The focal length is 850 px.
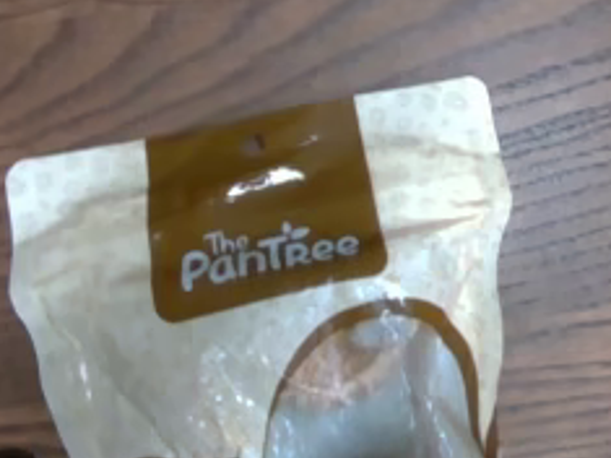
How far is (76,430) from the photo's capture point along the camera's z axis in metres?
0.290

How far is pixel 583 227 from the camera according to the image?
0.931 feet

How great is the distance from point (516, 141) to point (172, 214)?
0.116 metres

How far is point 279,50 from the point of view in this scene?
0.293m

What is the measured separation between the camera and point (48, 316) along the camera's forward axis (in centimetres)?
27.9

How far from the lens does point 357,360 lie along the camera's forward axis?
0.262 meters

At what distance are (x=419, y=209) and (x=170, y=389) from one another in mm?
92

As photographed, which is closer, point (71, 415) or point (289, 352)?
point (289, 352)

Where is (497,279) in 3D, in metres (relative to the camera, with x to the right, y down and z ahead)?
(0.066, 0.017, 0.284)

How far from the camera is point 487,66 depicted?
0.288 meters

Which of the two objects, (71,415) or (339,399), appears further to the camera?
(71,415)

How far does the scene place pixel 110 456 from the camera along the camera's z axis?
286 millimetres

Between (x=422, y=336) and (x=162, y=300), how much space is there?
0.078m

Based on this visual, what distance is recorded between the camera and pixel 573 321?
0.927 feet

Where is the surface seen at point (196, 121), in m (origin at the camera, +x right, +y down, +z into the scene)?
(-0.035, -0.036, 0.293)

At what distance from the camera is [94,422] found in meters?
0.284

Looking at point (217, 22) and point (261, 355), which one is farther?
point (217, 22)

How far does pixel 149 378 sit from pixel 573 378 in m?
0.137

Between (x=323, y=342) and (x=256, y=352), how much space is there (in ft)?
0.066

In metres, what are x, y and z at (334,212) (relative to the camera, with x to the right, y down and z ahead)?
(0.010, -0.005, 0.271)
